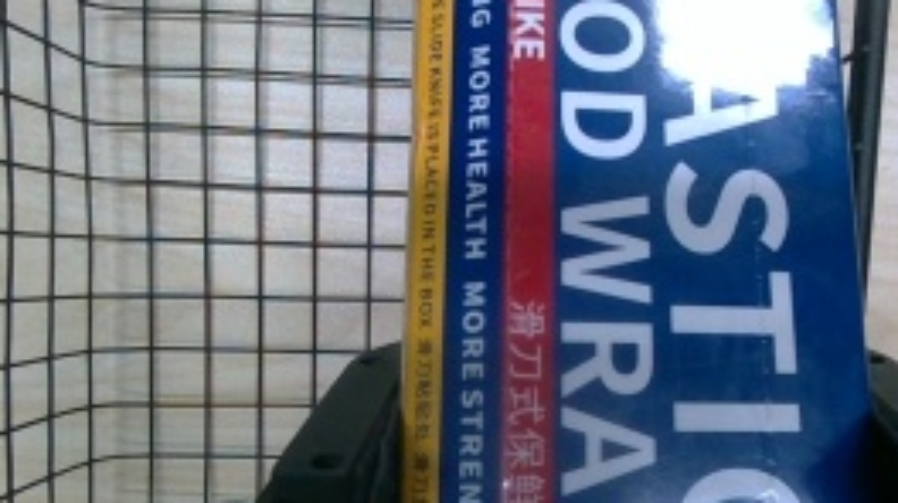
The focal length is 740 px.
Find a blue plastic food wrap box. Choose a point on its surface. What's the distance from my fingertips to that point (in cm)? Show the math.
Where the fingertips would meet: at (607, 396), depth ~ 11.4 cm
Blue plastic food wrap box: at (675, 276), depth ~ 7.6 cm
Ahead = object depth - fingertip depth = 7.6 - 11.4 = -3.8 cm
Right of the fingertips ~ 0.4 cm
Down from the fingertips ~ -1.5 cm
Total distance = sqrt(ahead**2 + right**2 + down**2) = sqrt((-3.8)**2 + 0.4**2 + (-1.5)**2) = 4.1 cm
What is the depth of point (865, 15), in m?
0.085
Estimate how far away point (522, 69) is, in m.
0.079
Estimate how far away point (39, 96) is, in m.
0.167
